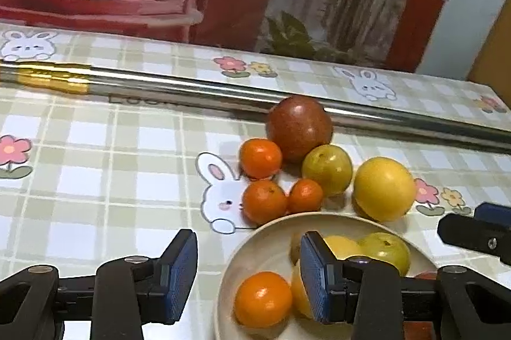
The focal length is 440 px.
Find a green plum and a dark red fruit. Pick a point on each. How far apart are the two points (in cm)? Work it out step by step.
Green plum: at (327, 170), depth: about 37.0 cm
Dark red fruit: at (299, 121), depth: about 39.1 cm
Offset across the image: about 4.8 cm
Depth offset = 39.1 - 37.0 = 2.1 cm
Total distance = sqrt(offset across the image^2 + depth offset^2) = sqrt(4.8^2 + 2.1^2) = 5.2 cm
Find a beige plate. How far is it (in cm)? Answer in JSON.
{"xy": [254, 239], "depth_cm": 30.5}
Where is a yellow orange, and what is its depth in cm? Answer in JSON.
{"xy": [384, 188], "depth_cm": 36.1}
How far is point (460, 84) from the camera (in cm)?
69.8
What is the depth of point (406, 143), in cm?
49.8
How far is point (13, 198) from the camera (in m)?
0.303
